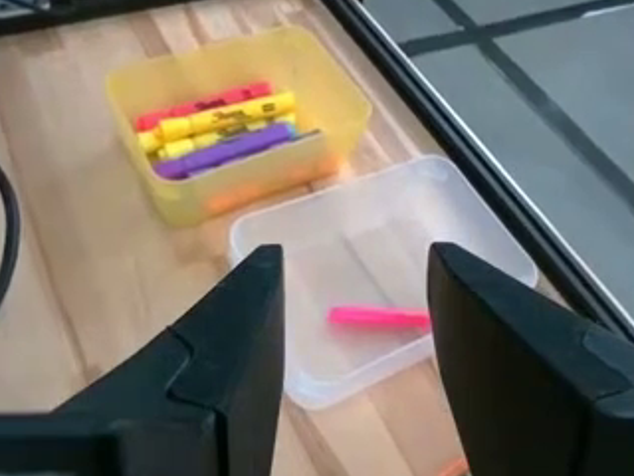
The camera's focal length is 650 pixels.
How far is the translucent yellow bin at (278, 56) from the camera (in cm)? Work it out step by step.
Physical size ≈ 19.3 cm
Edge pixels: (129, 156), (349, 76)
Size in the image = sqrt((349 - 129)^2 + (156 - 76)^2) = 234 px
Distance = focal length * physical size / size in the image = 650 * 19.3 / 234 = 53.6 cm
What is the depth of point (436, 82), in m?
2.031
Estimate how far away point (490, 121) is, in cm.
194.5
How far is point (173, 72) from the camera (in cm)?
55.1
